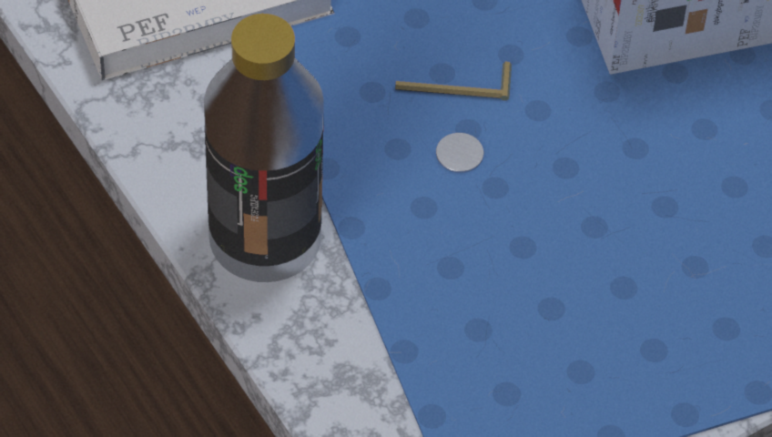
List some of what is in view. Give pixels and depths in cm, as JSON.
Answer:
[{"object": "hex key", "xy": [463, 90], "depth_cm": 152.5}]

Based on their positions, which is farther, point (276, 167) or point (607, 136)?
point (607, 136)

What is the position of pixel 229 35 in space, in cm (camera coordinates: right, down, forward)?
(-8.4, -9.9, 154.1)

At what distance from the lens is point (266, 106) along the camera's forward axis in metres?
1.354

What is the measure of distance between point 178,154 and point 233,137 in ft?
0.469

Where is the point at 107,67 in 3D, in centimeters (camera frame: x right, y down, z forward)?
(-14.9, -8.1, 152.4)

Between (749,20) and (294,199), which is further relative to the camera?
(749,20)

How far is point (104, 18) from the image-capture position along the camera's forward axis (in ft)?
5.001

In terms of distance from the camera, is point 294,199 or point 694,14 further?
point 694,14

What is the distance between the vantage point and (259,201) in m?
1.400

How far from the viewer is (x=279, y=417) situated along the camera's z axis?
1.416 meters

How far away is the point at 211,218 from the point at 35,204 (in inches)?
31.66

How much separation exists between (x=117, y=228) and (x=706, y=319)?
0.849 meters

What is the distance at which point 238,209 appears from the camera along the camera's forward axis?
1.411m

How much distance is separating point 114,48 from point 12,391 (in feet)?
2.184

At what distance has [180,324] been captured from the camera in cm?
216.5

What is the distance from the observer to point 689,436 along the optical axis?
141.5 centimetres

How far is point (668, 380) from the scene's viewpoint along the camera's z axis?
143.0 centimetres
